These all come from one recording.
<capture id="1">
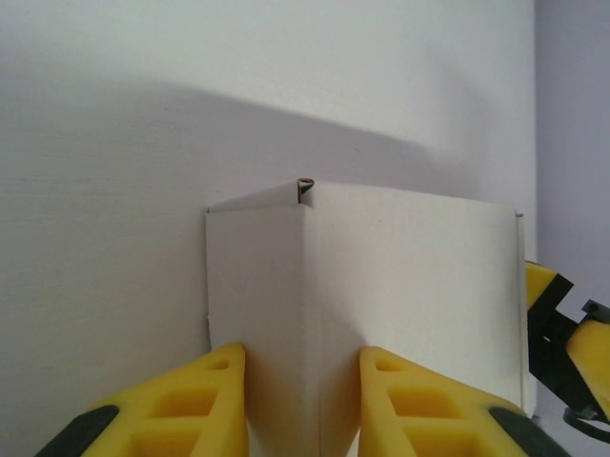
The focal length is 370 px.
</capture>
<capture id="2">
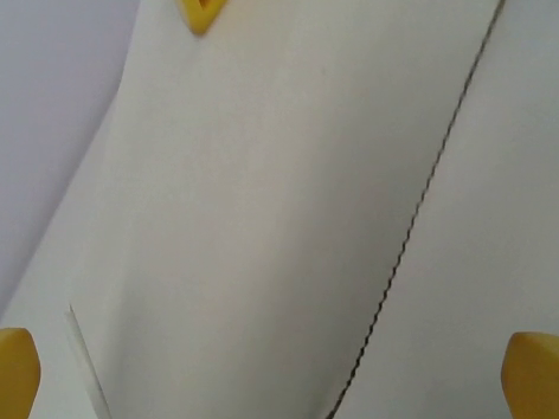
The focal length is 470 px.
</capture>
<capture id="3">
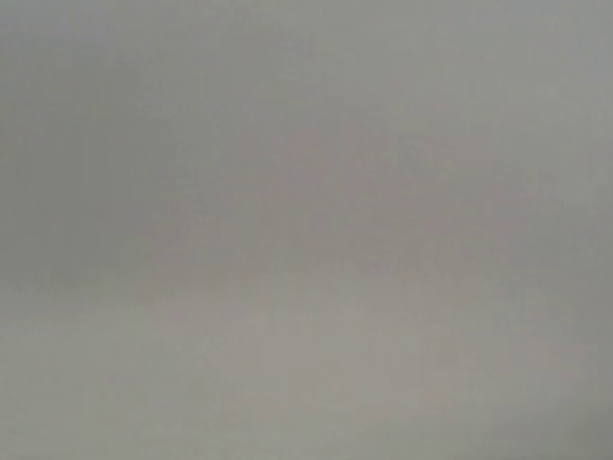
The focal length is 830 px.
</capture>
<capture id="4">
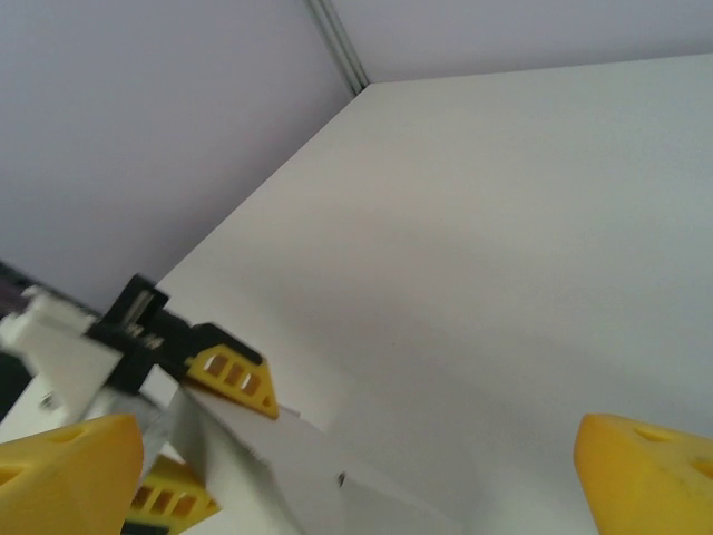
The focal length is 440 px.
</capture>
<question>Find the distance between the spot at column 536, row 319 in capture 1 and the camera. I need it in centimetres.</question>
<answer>25.2</answer>
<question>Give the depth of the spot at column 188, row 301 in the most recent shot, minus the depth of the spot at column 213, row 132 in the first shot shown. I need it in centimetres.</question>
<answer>48.4</answer>
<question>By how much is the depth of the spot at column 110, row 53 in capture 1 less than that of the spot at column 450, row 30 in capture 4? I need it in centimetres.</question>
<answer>58.9</answer>
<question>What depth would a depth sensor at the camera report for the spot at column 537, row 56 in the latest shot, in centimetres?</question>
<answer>61.5</answer>
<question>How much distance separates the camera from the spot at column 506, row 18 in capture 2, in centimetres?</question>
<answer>22.4</answer>
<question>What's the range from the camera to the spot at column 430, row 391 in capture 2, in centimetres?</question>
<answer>18.9</answer>
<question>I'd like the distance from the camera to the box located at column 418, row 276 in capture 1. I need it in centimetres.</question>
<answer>11.4</answer>
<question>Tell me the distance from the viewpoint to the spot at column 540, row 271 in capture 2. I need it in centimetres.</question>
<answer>17.5</answer>
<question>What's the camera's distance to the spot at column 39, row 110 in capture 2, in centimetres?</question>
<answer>53.1</answer>
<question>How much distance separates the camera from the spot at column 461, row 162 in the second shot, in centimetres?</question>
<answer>21.4</answer>
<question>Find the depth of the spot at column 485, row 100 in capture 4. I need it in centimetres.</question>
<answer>58.8</answer>
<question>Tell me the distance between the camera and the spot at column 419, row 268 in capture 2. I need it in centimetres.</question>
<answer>21.0</answer>
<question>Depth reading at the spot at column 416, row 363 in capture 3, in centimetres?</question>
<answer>32.3</answer>
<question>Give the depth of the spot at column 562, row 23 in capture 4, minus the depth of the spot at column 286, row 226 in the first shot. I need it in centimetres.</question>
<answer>47.7</answer>
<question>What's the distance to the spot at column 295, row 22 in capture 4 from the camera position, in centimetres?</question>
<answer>78.8</answer>
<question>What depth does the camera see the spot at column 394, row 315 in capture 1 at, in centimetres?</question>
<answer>10.3</answer>
